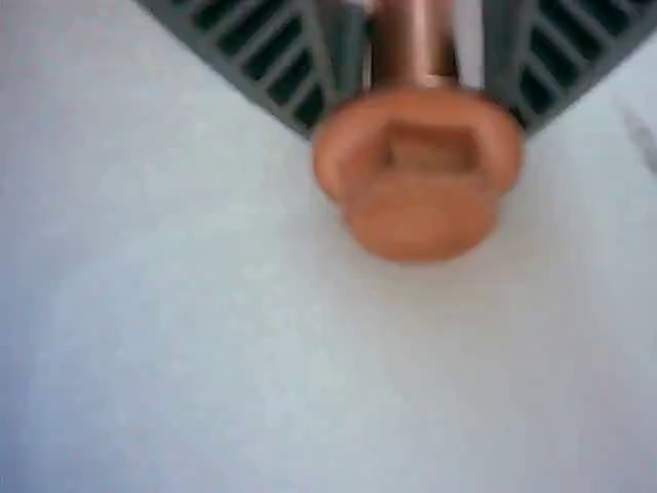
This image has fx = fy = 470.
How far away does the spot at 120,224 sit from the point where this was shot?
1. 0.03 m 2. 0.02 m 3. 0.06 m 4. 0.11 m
4

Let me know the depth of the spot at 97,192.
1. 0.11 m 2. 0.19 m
1

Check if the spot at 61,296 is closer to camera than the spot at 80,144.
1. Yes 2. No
2

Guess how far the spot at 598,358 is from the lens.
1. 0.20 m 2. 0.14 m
2

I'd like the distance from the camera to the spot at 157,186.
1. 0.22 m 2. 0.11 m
2

